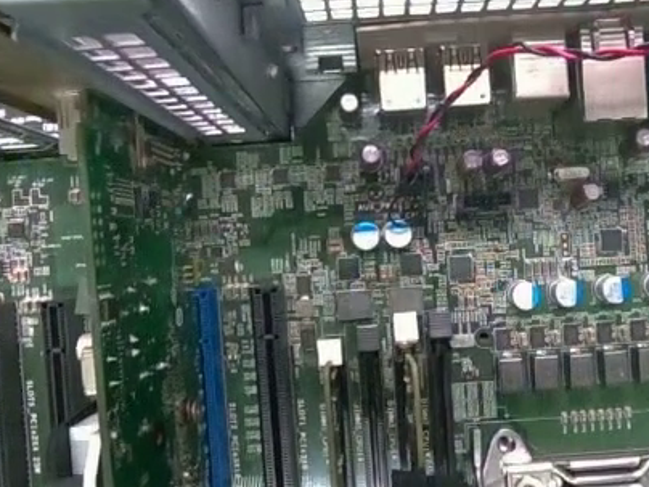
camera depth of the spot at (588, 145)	18.6 centimetres
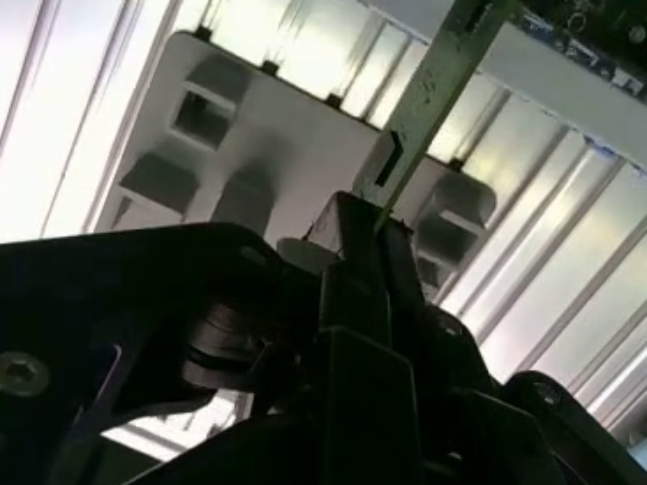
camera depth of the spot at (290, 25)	37.7 centimetres
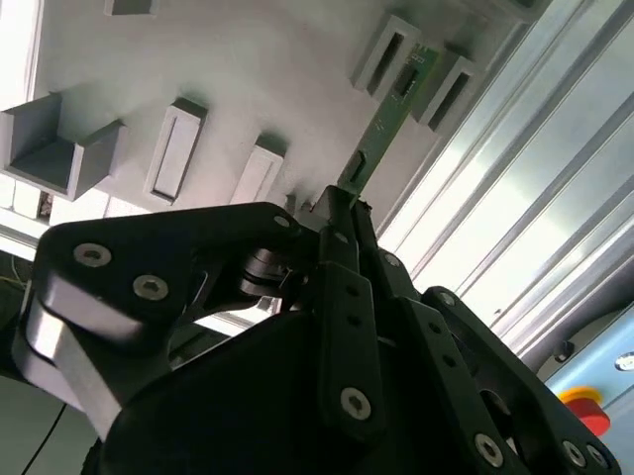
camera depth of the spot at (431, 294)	11.7 centimetres
